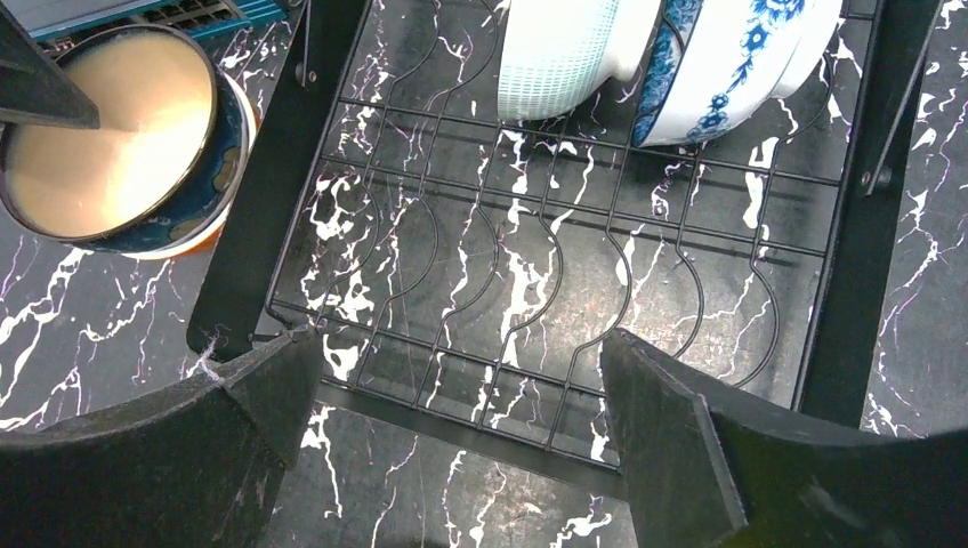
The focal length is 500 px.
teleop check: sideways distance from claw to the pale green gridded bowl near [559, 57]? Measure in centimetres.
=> 4.1 cm right
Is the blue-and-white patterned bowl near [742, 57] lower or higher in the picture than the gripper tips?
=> higher
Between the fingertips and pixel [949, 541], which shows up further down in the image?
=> pixel [949, 541]
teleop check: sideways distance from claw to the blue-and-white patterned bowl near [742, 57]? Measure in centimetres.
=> 10.3 cm right
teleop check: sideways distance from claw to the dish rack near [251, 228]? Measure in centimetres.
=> 11.3 cm left
